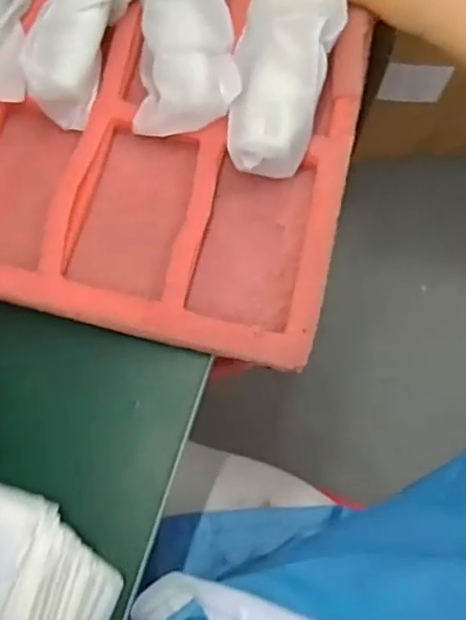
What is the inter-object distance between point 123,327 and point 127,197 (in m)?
0.107

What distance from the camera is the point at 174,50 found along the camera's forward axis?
44.9cm

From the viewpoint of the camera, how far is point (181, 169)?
1.548 feet

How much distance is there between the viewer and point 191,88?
1.449ft

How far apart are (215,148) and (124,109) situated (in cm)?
8.2

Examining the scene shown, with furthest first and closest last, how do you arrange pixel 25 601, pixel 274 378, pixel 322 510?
1. pixel 274 378
2. pixel 322 510
3. pixel 25 601

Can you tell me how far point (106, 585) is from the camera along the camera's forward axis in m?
0.410

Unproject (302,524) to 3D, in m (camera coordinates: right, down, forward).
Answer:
(0.062, 0.194, 0.580)

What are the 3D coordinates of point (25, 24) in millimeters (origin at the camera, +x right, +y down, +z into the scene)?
(-174, -239, 483)

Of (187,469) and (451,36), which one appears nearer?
(451,36)

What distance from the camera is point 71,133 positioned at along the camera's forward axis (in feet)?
1.520

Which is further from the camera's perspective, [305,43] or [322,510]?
[322,510]

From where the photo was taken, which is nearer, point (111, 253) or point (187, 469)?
point (111, 253)

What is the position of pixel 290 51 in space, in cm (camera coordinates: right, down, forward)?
(4.1, -18.4, 42.4)

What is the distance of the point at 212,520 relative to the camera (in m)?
0.582

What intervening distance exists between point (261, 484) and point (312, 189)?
0.309 metres

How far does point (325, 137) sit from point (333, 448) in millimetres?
803

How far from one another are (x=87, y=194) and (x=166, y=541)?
325mm

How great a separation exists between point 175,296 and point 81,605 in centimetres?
20.7

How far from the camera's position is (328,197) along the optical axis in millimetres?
450

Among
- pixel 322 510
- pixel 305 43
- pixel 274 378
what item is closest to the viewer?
pixel 305 43

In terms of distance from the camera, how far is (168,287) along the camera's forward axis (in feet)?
1.407

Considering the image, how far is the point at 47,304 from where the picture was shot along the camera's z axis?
16.63 inches
